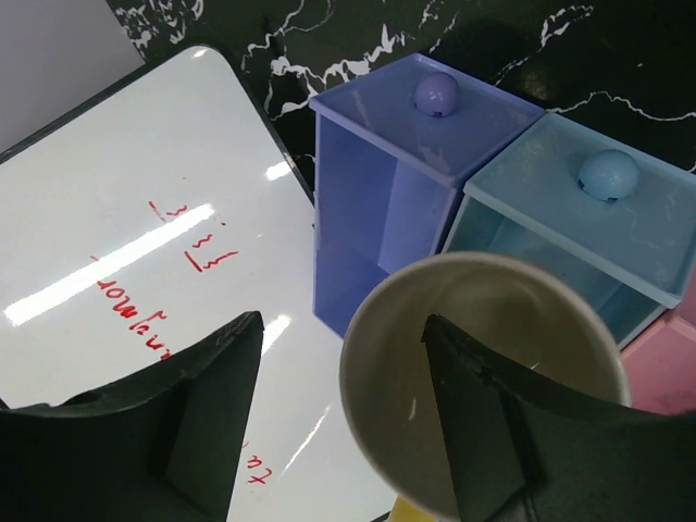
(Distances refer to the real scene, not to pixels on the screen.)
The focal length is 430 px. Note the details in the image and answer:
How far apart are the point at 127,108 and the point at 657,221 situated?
12.29 inches

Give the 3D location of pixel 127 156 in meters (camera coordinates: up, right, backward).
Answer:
(0.077, -0.157, -0.297)

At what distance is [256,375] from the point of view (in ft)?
0.464

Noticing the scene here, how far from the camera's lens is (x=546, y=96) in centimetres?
18.8

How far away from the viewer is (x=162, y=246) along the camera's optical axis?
0.315 m

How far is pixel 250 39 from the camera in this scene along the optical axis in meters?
0.294

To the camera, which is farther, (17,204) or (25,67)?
(25,67)

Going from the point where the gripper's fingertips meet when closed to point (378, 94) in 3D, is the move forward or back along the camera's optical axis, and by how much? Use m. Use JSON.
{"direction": "forward", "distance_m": 0.039}

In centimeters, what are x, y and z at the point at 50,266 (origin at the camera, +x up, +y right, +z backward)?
(-0.1, -22.0, -30.8)

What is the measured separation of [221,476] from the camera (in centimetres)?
10.3

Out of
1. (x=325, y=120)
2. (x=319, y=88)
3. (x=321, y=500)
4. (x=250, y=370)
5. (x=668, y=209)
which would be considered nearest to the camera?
(x=250, y=370)

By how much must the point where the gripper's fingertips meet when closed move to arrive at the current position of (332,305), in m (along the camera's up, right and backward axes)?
(-0.010, -0.011, -0.160)

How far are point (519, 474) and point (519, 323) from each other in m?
0.098

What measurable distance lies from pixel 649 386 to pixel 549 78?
171mm

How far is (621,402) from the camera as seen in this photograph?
0.336 feet

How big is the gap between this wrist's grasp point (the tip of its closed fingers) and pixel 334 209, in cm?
10.6

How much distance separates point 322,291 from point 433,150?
6.02 inches

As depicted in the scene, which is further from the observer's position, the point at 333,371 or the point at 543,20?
the point at 333,371

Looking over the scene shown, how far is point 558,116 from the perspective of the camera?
0.187 metres

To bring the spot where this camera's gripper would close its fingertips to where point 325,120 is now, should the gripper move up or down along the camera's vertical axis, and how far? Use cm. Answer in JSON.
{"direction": "up", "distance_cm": 8.4}

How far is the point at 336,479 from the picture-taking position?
1.220 ft

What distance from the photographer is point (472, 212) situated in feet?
0.538

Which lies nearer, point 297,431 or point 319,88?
point 319,88

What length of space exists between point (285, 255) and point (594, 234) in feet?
0.737

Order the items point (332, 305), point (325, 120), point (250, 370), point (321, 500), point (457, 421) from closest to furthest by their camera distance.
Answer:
point (457, 421) < point (250, 370) < point (325, 120) < point (332, 305) < point (321, 500)

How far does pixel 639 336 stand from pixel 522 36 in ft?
0.429

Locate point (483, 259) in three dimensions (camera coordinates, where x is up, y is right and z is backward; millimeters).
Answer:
(1, 36, -113)
